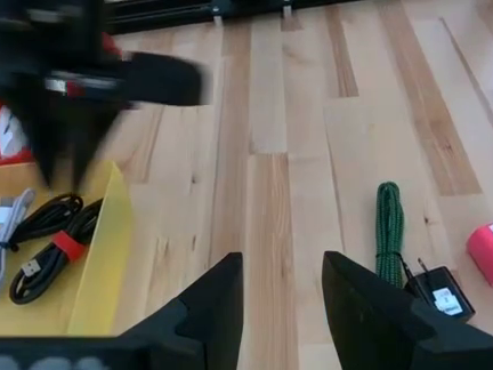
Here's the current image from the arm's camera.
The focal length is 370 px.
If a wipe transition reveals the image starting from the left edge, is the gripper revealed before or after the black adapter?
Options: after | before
before
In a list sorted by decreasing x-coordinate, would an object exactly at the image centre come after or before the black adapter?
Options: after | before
after
